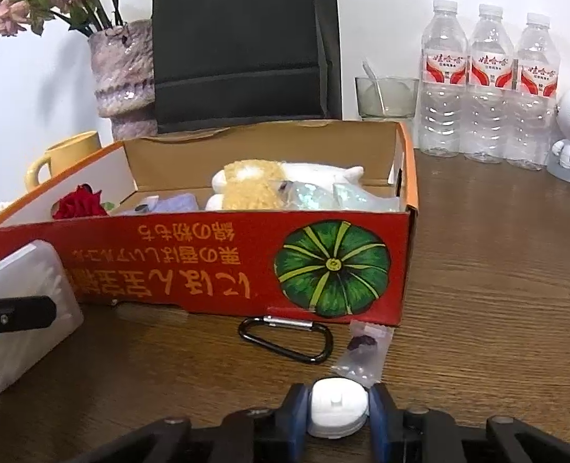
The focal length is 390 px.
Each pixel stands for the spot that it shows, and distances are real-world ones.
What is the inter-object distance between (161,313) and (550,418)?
23.1cm

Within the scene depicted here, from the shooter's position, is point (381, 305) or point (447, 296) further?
point (447, 296)

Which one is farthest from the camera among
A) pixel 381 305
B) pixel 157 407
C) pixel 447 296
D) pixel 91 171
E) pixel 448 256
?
pixel 91 171

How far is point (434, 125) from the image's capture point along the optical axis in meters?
0.493

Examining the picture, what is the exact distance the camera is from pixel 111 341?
22.0 centimetres

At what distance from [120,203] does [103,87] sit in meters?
0.240

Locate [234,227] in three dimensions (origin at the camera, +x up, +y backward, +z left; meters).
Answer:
(0.002, -0.194, 0.025)

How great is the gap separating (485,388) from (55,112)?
958mm

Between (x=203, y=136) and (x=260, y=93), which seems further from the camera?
(x=260, y=93)

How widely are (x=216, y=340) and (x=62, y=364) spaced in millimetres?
104

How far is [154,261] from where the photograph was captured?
21.9 cm

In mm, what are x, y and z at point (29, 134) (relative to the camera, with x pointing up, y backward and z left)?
(279, -831, 663)

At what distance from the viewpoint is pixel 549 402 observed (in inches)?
5.59

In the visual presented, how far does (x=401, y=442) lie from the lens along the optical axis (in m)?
0.081

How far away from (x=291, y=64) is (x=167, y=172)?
0.197m

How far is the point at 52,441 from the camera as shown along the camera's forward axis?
153 millimetres

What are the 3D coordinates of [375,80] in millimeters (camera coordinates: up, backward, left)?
(209, -495, -115)

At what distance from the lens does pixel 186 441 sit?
0.256 ft

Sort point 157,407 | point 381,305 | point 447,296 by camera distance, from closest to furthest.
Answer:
point 157,407
point 381,305
point 447,296

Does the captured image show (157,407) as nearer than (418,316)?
Yes

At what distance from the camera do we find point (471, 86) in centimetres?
44.3

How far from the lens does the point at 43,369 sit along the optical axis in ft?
0.665

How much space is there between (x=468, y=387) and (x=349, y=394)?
0.077 m
